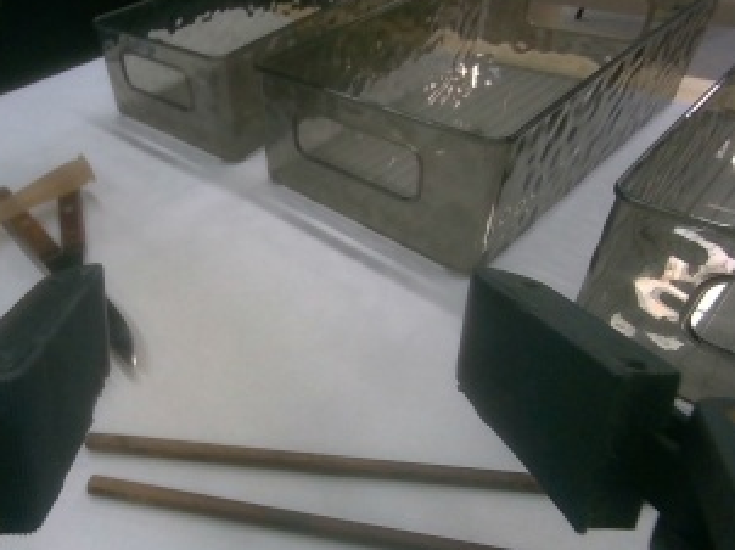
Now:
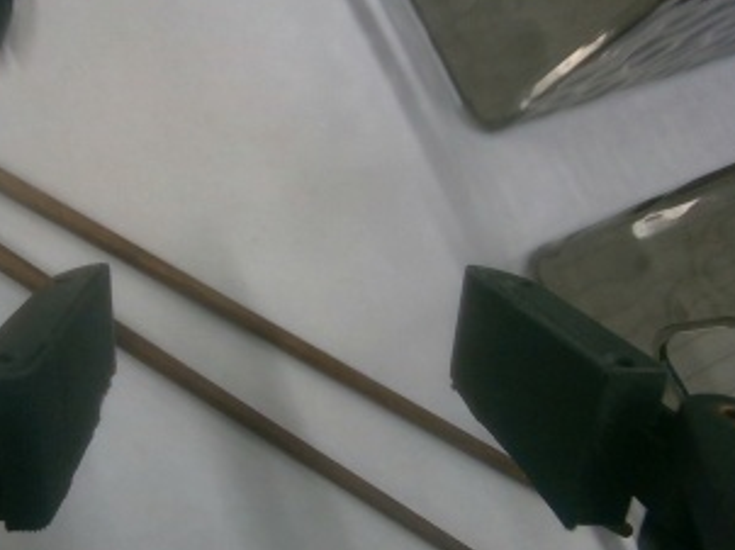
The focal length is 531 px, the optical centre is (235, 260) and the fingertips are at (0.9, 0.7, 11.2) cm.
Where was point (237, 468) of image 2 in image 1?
out of view
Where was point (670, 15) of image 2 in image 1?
[522, 158]
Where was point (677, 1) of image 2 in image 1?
[517, 150]
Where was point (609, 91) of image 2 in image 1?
[535, 217]
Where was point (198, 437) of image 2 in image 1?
out of view
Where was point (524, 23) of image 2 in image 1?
[448, 205]
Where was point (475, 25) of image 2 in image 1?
[423, 221]
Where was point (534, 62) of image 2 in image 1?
[471, 224]
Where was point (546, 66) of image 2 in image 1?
[480, 223]
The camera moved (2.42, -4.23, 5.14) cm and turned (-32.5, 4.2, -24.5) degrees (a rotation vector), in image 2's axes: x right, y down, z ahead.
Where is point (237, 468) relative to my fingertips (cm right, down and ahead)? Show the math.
In image 1: out of view, so can't triangulate
Depth by eye ≈ 15.1 cm
Right of the camera = (x − centre x) × depth ÷ focal length = (237 − 235) × 15.1 ÷ 531 = 0.1 cm
Down from the camera = (y − centre y) × depth ÷ focal length = (468 − 260) × 15.1 ÷ 531 = 5.9 cm
From the fingertips = (right, down, depth) − fingertips = (0.1, 5.9, 15.1) − (0.9, 0.7, 11.2) = (-0.8, 5.2, 3.9) cm
Between the fingers? no
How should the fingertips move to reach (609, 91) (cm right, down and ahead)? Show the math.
In image 1: (535, 217)
Lens distortion: small
Corrected for the turn = (535, 217) rotated by (32.5, -4.2, 24.5) degrees = (585, 34)
Shift in y = 34 − 91 = -57 px
Pixels from centre = 34 − 260 = -226 px
Depth = (focal length × move down − pixels from centre × move ahead) ÷ shift = (531 × (-4.23) − (-226) × 5.14) ÷ (-57) = (-2246.13 − (-1161.64)) ÷ (-57) = -1084.49 ÷ (-57) = 19.0 cm
Right of the camera ≈ 13.5 cm
Down from the camera ≈ -6.2 cm
From the fingertips = (right, down, depth) − fingertips = (13.5, -6.2, 19.0) − (0.9, 0.7, 11.2) = (12.6, -6.9, 7.8) cm
Between the fingers? no
